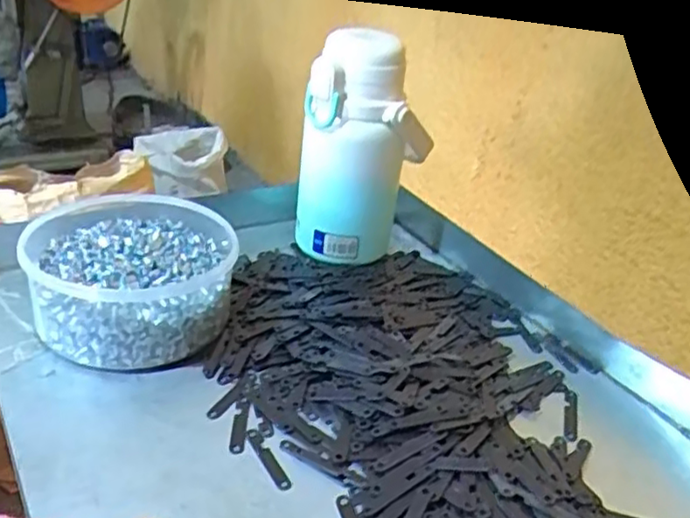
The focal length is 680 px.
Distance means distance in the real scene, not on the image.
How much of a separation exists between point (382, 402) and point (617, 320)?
113.4 cm

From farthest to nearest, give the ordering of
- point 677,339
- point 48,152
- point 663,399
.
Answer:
point 48,152
point 677,339
point 663,399

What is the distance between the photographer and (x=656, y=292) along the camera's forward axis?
4.312 feet

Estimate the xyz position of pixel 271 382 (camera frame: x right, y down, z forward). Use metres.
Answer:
(-0.051, 0.086, 0.470)

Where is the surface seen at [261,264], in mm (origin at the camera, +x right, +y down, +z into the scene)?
(-75, 5, 611)

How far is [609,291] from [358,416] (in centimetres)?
115.0

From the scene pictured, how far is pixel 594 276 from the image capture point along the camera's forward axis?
1475 millimetres

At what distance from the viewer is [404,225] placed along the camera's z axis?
0.720 meters

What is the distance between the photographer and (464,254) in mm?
656

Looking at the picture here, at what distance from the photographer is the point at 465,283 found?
620 mm

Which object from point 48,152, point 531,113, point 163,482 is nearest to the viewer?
point 163,482

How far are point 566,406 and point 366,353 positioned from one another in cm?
14.5

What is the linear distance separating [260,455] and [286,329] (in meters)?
0.122

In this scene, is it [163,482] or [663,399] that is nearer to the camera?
[163,482]

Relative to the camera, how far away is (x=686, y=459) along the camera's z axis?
1.464 ft

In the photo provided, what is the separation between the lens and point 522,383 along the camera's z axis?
0.488 meters

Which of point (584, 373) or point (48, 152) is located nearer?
point (584, 373)

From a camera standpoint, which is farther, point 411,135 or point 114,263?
point 411,135

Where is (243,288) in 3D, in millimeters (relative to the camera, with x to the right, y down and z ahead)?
(-85, 25, 568)

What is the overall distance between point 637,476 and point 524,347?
5.33 inches

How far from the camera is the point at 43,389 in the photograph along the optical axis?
0.445m

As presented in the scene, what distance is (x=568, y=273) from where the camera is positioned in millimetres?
1519

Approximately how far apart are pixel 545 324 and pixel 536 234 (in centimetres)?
104.1
